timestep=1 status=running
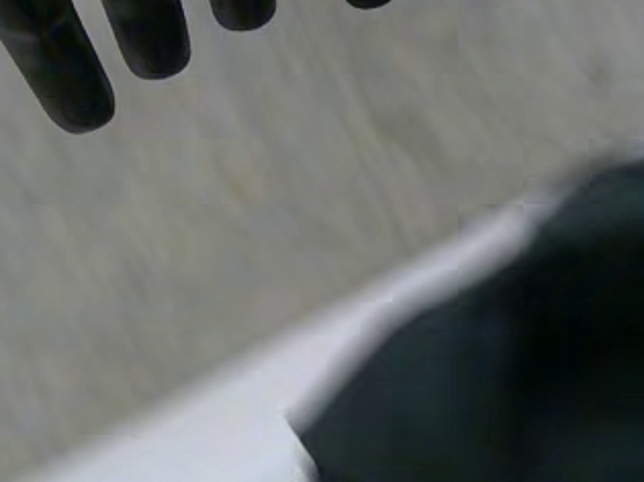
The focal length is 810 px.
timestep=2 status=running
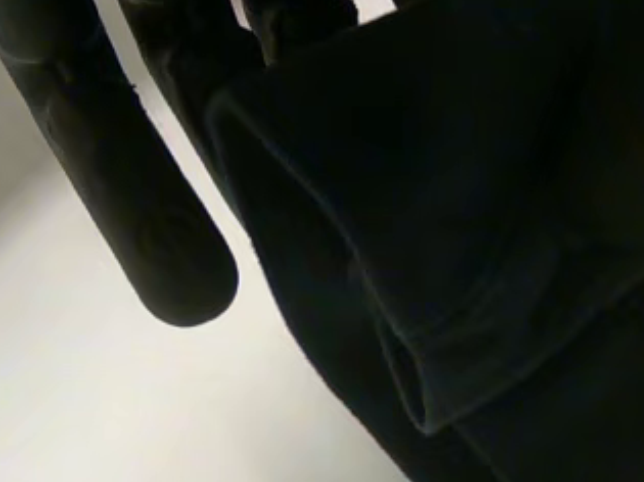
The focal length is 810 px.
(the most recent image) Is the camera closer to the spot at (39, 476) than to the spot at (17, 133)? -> yep
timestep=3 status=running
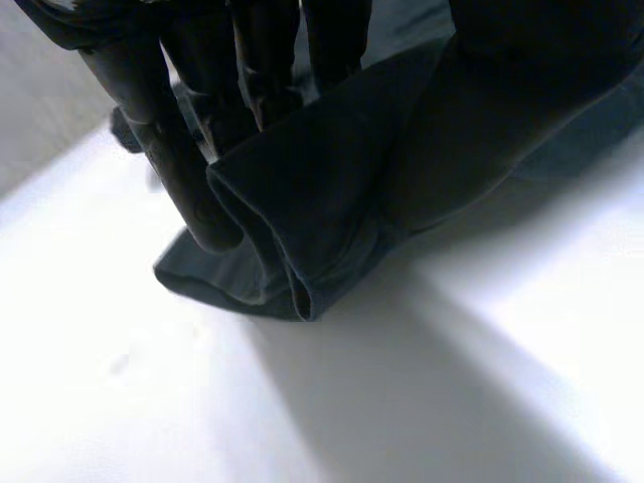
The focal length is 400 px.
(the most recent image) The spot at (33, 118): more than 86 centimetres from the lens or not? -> nope
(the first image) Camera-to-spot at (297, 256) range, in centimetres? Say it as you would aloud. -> sixty-five centimetres
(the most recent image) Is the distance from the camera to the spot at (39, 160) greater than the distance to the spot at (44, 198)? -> yep
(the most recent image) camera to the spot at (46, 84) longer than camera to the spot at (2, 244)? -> yep
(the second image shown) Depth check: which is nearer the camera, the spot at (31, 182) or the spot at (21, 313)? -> the spot at (21, 313)
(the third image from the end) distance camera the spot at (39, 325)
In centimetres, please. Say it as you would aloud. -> sixty centimetres
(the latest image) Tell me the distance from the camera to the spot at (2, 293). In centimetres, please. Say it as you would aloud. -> forty-three centimetres
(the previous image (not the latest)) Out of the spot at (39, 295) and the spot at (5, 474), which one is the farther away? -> the spot at (39, 295)
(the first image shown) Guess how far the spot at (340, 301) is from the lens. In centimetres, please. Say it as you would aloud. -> sixty-six centimetres
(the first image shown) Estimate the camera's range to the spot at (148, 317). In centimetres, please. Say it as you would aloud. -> sixty-two centimetres
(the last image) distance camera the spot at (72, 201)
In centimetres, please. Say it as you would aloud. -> fifty-one centimetres
